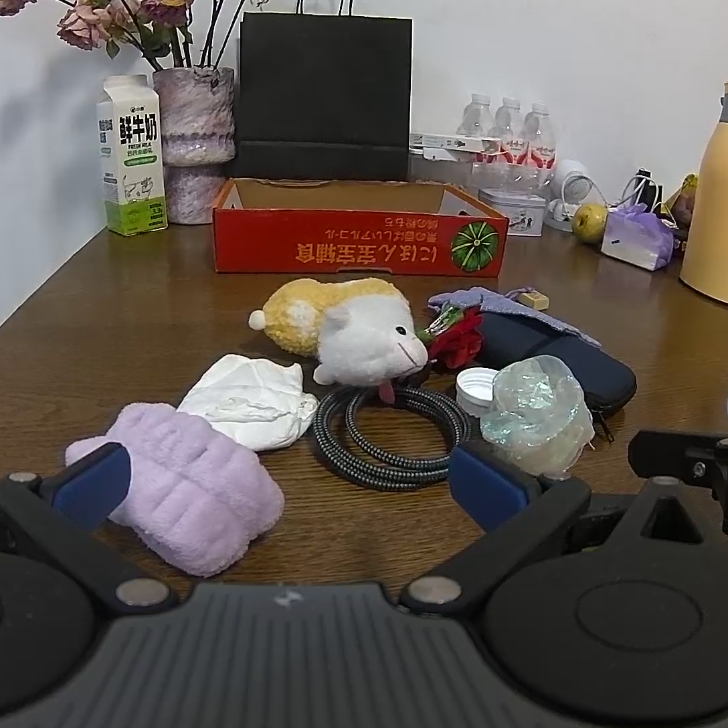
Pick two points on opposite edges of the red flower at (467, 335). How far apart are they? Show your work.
Real span ~ 4.0 cm
Endpoints: (440, 361), (482, 322)
Span in pixels = sqrt((482 - 440)**2 + (361 - 322)**2) = 57 px
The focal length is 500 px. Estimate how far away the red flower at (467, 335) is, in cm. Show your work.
Distance from the camera = focal length * real span / span in pixels = 500 * 4.0 / 57 = 35.1 cm
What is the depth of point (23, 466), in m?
0.248
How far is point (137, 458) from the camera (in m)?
0.196
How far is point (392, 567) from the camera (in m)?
0.197
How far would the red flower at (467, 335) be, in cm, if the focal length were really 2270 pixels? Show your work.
Distance from the camera = focal length * real span / span in pixels = 2270 * 4.0 / 57 = 159.3 cm
